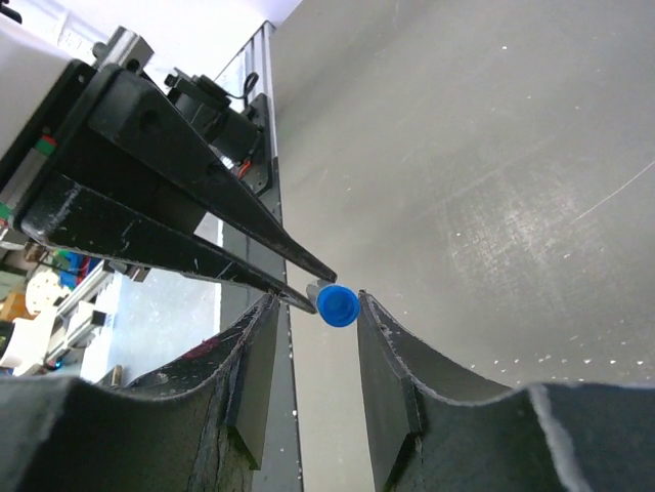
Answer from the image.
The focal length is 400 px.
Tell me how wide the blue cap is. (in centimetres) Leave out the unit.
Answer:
1.3
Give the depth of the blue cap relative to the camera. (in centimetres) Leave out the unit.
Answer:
12.6
